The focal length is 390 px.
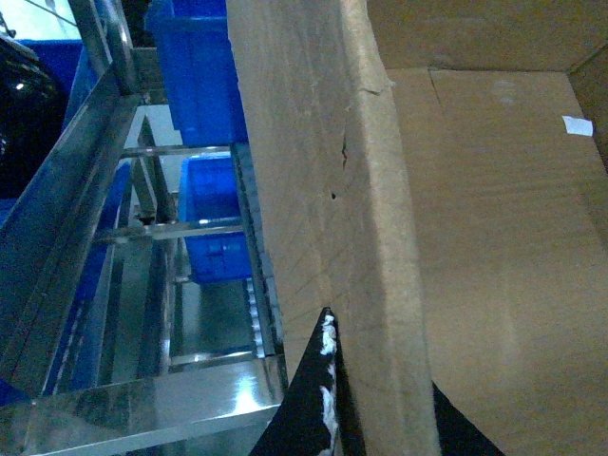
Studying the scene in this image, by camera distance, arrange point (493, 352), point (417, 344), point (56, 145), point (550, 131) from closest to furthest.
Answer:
point (417, 344) → point (493, 352) → point (550, 131) → point (56, 145)

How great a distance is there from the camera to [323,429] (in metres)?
0.062

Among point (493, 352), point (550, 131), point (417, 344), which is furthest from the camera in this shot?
point (550, 131)

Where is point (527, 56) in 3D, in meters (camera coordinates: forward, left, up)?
(0.316, -0.178, 0.151)

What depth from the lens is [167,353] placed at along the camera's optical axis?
0.788m

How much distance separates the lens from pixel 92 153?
551 mm

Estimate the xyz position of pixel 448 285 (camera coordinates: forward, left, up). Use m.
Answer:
(0.260, -0.092, -0.033)

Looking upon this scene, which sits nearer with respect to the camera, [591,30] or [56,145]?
[591,30]

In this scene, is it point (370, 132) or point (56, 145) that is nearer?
point (370, 132)

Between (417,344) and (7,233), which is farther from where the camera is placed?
(7,233)

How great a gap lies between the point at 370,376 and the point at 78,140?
22.72 inches

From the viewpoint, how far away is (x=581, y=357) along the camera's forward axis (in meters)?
0.264

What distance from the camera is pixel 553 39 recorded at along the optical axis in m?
0.299

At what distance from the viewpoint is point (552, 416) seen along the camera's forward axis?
24.7cm

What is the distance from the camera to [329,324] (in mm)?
90

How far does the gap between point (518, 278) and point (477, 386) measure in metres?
0.082

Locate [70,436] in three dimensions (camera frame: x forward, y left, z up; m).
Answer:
(0.253, 0.162, -0.133)

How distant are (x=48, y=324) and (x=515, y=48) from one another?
463 mm

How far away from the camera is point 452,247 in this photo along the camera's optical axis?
0.882 feet

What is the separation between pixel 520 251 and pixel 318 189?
240 millimetres

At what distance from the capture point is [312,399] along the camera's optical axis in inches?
2.66

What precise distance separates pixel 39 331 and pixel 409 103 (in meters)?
0.372

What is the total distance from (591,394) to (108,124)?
27.91 inches
